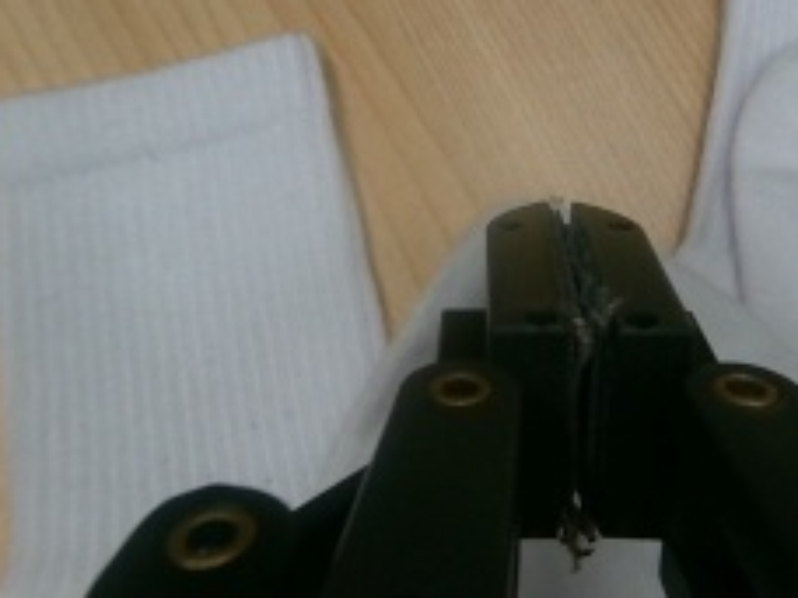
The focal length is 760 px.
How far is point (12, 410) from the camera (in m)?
0.138
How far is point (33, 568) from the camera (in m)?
0.128
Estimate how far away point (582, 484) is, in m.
0.082
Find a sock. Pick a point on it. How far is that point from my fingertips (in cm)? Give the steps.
Where the fingertips would meet: pixel (541, 281), depth ≈ 11.2 cm
Sock: pixel (190, 333), depth ≈ 14.4 cm
Ahead = object depth − fingertip depth = 14.4 − 11.2 = 3.2 cm
Right of the fingertips ≈ -6.4 cm
Down from the fingertips ≈ 1.2 cm
Total distance = √(ahead² + right² + down²) = √(3.2² + (-6.4)² + 1.2²) = 7.3 cm
